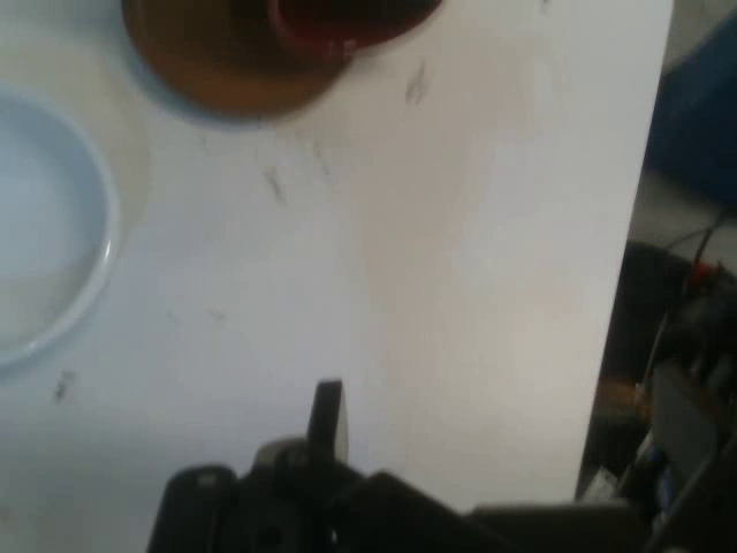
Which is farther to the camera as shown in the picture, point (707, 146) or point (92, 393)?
point (707, 146)

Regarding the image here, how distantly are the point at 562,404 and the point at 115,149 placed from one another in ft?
1.03

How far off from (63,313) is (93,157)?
9.0 centimetres

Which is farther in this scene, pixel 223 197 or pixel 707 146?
pixel 707 146

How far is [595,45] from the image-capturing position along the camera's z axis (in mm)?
466

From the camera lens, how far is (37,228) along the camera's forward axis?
16.07 inches

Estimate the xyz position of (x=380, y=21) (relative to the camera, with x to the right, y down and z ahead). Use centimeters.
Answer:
(0.6, -14.4, 39.5)

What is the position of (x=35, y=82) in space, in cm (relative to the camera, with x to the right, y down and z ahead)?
(-20.3, -11.7, 42.6)

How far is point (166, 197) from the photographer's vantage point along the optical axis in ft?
1.39

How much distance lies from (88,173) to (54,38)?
98 mm

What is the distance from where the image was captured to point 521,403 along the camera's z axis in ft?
1.39

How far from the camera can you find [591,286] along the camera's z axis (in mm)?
440

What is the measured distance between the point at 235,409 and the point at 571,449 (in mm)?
202

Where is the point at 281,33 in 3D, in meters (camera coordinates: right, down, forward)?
(-0.046, -0.125, 0.363)

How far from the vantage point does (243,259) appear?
42.2cm

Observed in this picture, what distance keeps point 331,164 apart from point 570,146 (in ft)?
0.51

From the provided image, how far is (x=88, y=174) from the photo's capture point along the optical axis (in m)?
0.40

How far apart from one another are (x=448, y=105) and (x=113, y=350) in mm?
255

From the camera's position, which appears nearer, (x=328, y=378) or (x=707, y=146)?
(x=328, y=378)

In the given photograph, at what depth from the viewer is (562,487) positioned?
0.42m

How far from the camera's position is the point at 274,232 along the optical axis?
426mm
